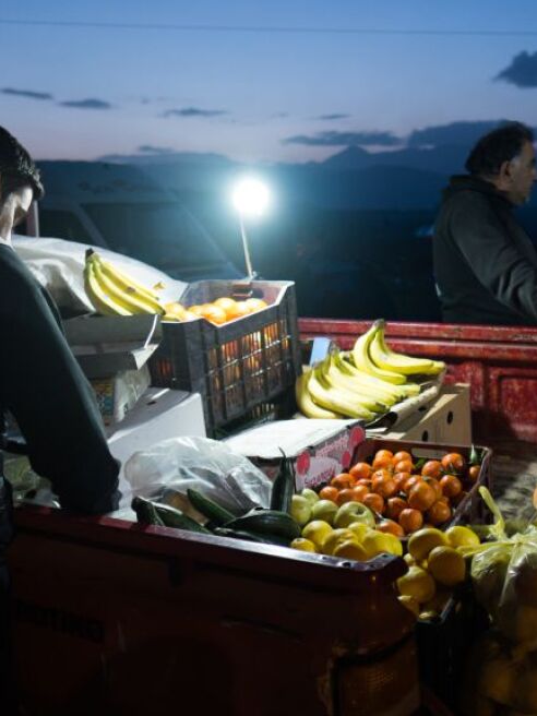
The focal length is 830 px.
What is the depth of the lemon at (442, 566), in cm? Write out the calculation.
Edges: (430, 551), (463, 581)
Physical size ≈ 14.1 cm
Size in pixels = √((463 − 430)² + (581 − 551)²) = 45 px
Depth = focal length × physical size / size in pixels = 830 × 14.1 / 45 = 260.1 cm
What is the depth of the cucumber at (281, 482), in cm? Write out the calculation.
Edges: (291, 457), (277, 511)
Physical size ≈ 19.8 cm
Size in pixels = √((291 − 277)² + (511 − 457)²) = 56 px
Depth = focal length × physical size / size in pixels = 830 × 19.8 / 56 = 293.5 cm
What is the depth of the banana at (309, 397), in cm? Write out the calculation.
Edges: (304, 367), (335, 419)
Physical size ≈ 33.2 cm
Size in pixels = √((335 − 304)² + (419 − 367)²) = 61 px
Depth = focal length × physical size / size in pixels = 830 × 33.2 / 61 = 451.7 cm
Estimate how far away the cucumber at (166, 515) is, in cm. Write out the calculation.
Edges: (131, 507), (209, 529)
Physical size ≈ 24.3 cm
Size in pixels = √((209 − 131)² + (529 − 507)²) = 81 px
Depth = focal length × physical size / size in pixels = 830 × 24.3 / 81 = 249.0 cm
